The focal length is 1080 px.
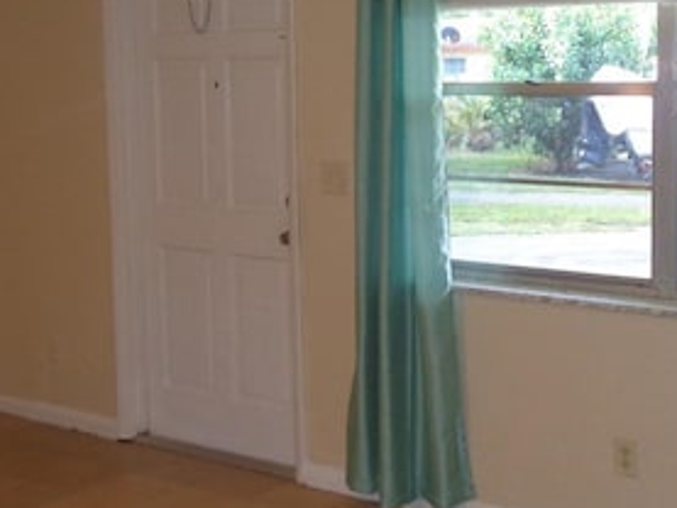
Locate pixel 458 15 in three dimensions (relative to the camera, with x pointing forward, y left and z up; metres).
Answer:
(3.62, -0.41, 0.82)

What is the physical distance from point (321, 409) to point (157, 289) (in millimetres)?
1053

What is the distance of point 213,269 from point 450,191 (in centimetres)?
123

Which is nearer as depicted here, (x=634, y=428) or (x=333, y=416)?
(x=634, y=428)

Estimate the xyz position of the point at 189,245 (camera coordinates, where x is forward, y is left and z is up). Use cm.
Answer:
(461, 62, 4)

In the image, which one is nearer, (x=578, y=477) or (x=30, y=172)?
(x=578, y=477)

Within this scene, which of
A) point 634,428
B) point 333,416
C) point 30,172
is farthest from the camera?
point 30,172

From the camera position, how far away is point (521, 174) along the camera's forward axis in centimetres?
361

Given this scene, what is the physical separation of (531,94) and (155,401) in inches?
89.3

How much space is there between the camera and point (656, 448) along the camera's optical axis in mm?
3303

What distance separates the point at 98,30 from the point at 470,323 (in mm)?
2083

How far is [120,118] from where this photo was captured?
4629mm

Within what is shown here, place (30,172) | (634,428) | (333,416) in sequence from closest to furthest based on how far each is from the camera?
1. (634,428)
2. (333,416)
3. (30,172)

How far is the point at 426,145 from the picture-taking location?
3518 mm

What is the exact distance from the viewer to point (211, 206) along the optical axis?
4.49 meters

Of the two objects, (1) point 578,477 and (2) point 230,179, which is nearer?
(1) point 578,477

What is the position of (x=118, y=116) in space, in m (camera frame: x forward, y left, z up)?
(4.62, 0.92, 0.59)

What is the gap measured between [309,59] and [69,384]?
1.99 meters

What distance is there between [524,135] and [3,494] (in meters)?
2.37

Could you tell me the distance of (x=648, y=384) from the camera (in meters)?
3.29

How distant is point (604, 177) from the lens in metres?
3.42

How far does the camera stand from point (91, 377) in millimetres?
4894

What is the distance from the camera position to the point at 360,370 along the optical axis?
3.77 meters
